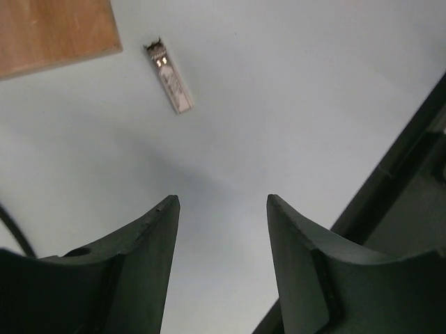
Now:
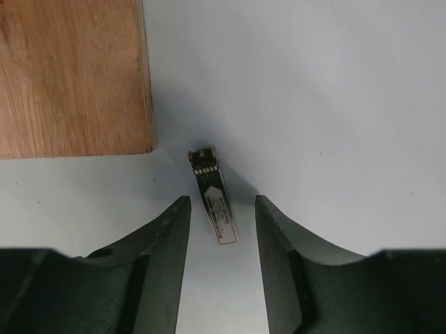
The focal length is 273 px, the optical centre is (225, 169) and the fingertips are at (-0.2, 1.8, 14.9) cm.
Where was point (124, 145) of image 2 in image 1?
[99, 44]
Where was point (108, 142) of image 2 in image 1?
[87, 42]
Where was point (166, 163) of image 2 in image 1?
[130, 57]
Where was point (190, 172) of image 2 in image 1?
[147, 59]
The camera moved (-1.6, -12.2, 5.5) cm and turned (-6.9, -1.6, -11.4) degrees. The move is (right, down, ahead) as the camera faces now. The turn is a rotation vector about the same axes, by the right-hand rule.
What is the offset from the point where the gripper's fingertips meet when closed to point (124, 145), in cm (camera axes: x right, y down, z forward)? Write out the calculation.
Match in image 1: (99, 44)
Lens distortion: small
With the camera's turn undone = (99, 44) rotated by (6.9, 1.6, 11.4) degrees = (132, -20)
Disparity in y = -20 - 145 = -165 px
Pixels from centre = -20 - 169 = -189 px
Depth = (focal length * move down - pixels from centre * move ahead) / disparity = (273 * (-12.2) - (-189) * 5.5) / (-165) = (-3330.6 - (-1039.5)) / (-165) = -2291.1 / (-165) = 13.9 cm
Right of the camera = (x - centre x) * depth / focal length = (124 - 225) * 13.9 / 273 = -5.1 cm
Down from the camera = (y - centre y) * depth / focal length = (145 - 169) * 13.9 / 273 = -1.2 cm
From the fingertips = (right, down, depth) - fingertips = (-5.1, -1.2, 13.9) - (-0.2, 1.8, 14.9) = (-4.9, -3.0, -1.0) cm
Between the fingers? no
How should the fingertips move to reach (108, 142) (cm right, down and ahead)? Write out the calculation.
Match in image 1: (87, 42)
Lens distortion: small
With the camera's turn undone = (87, 42) rotated by (6.9, 1.6, 11.4) degrees = (119, -25)
Disparity in y = -25 - 142 = -167 px
Pixels from centre = -25 - 169 = -194 px
Depth = (focal length * move down - pixels from centre * move ahead) / disparity = (273 * (-12.2) - (-194) * 5.5) / (-167) = (-3330.6 - (-1067)) / (-167) = -2263.6 / (-167) = 13.6 cm
Right of the camera = (x - centre x) * depth / focal length = (108 - 225) * 13.6 / 273 = -5.8 cm
Down from the camera = (y - centre y) * depth / focal length = (142 - 169) * 13.6 / 273 = -1.3 cm
From the fingertips = (right, down, depth) - fingertips = (-5.8, -1.3, 13.6) - (-0.2, 1.8, 14.9) = (-5.6, -3.1, -1.3) cm
Between the fingers? no
